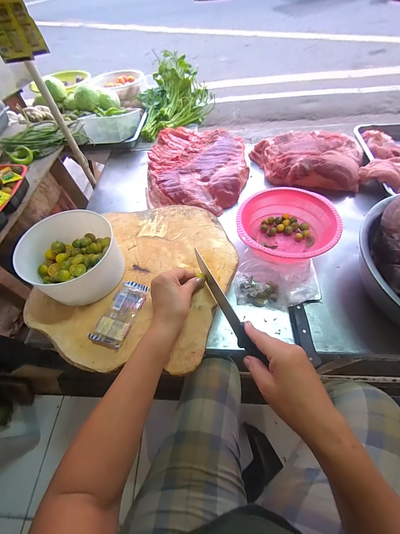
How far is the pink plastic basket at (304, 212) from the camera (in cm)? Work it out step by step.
Edge pixels: (236, 224), (343, 224)
Real size ~ 27.2 cm
Apparent size = 343 - 236 = 107 px
Focal length ~ 220 px
Distance from the camera = focal length * real size / apparent size = 220 * 27.2 / 107 = 55.9 cm
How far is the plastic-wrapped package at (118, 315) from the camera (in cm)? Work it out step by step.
Edge pixels: (142, 284), (101, 345)
Real size ~ 13.6 cm
Apparent size = sqrt((142 - 101)**2 + (345 - 284)**2) = 73 px
Distance from the camera = focal length * real size / apparent size = 220 * 13.6 / 73 = 41.0 cm
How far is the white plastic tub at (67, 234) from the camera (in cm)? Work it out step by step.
Edge pixels: (12, 259), (124, 259)
Real size ~ 22.0 cm
Apparent size = 124 - 12 = 112 px
Distance from the camera = focal length * real size / apparent size = 220 * 22.0 / 112 = 43.2 cm
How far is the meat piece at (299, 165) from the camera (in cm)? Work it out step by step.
Edge pixels: (249, 154), (362, 162)
Real size ~ 37.8 cm
Apparent size = sqrt((362 - 249)**2 + (162 - 154)**2) = 113 px
Distance from the camera = focal length * real size / apparent size = 220 * 37.8 / 113 = 73.6 cm
